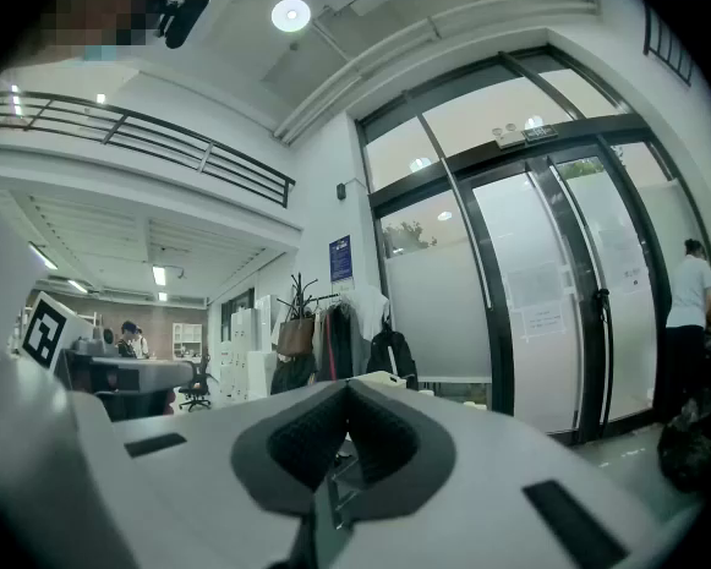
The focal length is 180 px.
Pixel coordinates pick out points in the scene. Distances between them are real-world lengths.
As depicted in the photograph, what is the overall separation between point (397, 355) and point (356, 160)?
226.0cm

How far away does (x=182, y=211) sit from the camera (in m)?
1.303

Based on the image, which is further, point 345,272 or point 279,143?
point 279,143

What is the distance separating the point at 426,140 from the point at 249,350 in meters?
3.408

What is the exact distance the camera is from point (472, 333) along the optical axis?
1365 millimetres

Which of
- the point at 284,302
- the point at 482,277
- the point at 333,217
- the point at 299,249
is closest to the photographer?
the point at 482,277

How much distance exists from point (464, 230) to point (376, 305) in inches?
41.88

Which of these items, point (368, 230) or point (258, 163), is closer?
point (368, 230)

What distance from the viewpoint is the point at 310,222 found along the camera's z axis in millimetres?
2333

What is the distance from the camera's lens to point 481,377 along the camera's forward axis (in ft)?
4.137

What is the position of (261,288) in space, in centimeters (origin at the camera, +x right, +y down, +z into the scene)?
(-161.0, 5.4, 294.3)

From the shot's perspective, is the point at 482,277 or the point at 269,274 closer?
the point at 482,277

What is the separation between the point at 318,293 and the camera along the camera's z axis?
201.9 cm

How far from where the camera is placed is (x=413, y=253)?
71.43 inches

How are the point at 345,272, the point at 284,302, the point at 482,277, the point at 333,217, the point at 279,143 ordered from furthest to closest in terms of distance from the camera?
the point at 279,143 > the point at 333,217 > the point at 345,272 > the point at 284,302 > the point at 482,277

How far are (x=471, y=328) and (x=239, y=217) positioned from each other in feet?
8.398

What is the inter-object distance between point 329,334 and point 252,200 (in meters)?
1.773

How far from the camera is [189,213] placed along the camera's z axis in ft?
4.443

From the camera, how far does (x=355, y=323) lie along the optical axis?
4.446ft

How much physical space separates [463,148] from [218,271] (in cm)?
458.7

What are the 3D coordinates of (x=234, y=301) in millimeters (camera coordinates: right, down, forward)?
(-3052, 414, 4128)

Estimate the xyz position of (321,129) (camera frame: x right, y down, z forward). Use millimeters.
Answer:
(-564, -2697, 2646)

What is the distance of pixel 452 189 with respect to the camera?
1.548 metres
